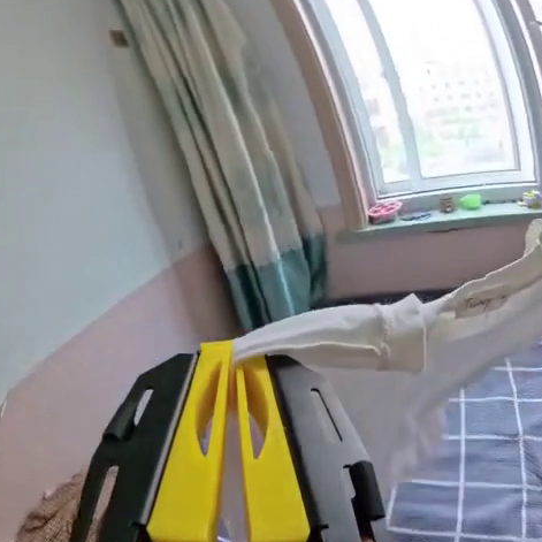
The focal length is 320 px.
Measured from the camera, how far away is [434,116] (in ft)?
5.24

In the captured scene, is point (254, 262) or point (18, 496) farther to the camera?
point (254, 262)

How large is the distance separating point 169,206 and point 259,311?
2.275 feet

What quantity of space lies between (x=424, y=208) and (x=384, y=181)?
27.8 centimetres

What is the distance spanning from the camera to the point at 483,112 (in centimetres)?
149.5

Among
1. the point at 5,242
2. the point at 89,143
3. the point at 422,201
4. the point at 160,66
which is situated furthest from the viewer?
the point at 422,201

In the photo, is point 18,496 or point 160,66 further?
point 160,66

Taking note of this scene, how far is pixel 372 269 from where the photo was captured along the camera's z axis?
1.71 meters

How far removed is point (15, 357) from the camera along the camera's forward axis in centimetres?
74.8

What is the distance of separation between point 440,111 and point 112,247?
1771 mm

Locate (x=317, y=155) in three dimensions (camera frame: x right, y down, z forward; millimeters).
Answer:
(236, -580, 1604)

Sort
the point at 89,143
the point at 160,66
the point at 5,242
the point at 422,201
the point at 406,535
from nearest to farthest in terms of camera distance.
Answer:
the point at 406,535
the point at 5,242
the point at 89,143
the point at 160,66
the point at 422,201

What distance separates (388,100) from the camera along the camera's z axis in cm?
162.3

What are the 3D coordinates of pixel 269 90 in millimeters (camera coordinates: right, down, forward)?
(15, -915, 1538)

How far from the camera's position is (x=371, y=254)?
5.509 feet

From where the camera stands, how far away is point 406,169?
5.726ft

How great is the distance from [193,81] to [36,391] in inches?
56.54

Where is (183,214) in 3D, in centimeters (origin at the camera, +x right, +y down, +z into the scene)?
(-42.9, -29.3, 159.1)

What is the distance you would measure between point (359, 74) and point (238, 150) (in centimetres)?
83.5

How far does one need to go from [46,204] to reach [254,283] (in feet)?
3.31

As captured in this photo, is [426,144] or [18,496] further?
[426,144]

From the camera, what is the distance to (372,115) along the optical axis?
1683mm

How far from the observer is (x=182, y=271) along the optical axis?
1.52m
